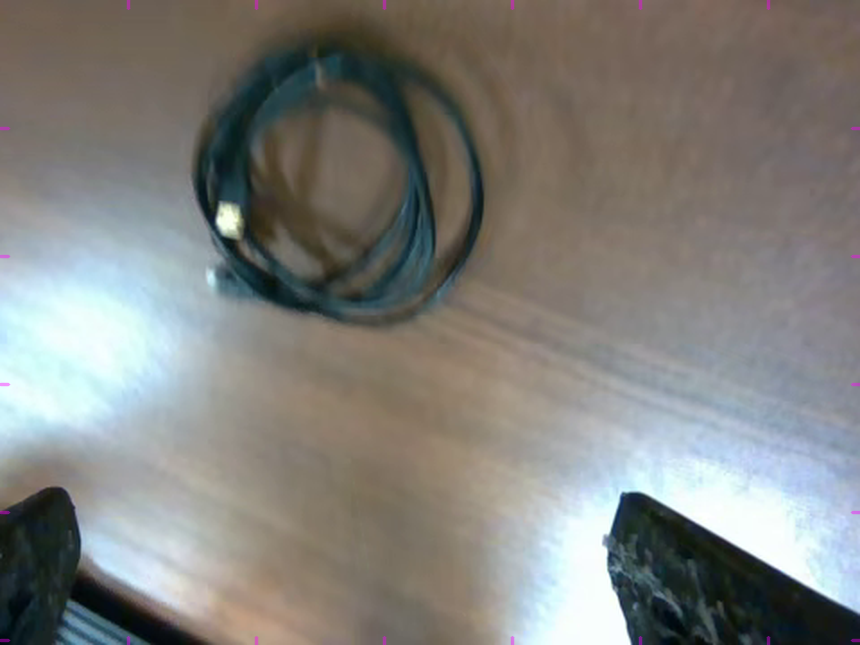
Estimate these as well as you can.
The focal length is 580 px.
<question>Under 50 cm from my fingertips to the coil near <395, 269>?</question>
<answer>yes</answer>
